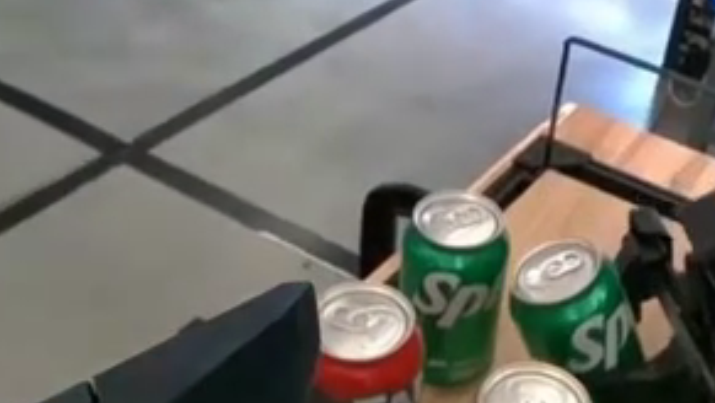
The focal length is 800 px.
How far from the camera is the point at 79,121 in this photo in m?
2.447

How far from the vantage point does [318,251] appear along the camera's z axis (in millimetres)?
1993

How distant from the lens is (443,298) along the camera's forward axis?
1.569ft

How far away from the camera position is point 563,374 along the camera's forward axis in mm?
386

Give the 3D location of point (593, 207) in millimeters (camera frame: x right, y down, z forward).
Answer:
(212, 6, 693)

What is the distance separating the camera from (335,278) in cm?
191.4

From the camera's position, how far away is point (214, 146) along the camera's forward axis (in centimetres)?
235.6

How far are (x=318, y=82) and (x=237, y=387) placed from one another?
260.7 cm

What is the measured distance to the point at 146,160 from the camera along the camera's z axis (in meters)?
2.293

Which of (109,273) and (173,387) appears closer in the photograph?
(173,387)

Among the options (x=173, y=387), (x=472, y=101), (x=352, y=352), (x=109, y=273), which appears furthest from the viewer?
(x=472, y=101)

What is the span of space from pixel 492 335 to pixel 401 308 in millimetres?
122

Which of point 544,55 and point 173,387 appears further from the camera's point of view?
point 544,55

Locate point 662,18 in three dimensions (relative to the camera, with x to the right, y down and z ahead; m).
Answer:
(1.293, -0.785, 3.200)

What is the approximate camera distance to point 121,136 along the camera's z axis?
2.392 m

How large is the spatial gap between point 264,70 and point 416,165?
0.725m

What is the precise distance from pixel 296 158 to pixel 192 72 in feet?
1.943

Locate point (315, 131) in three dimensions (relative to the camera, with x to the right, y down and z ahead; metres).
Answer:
(-0.110, -0.209, 2.427)

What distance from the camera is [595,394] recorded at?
0.442 meters

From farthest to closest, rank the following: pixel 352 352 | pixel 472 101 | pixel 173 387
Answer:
pixel 472 101 > pixel 352 352 > pixel 173 387

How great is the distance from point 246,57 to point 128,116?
0.485 meters

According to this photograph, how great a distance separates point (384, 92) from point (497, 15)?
2.668 ft

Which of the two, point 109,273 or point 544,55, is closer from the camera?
point 109,273
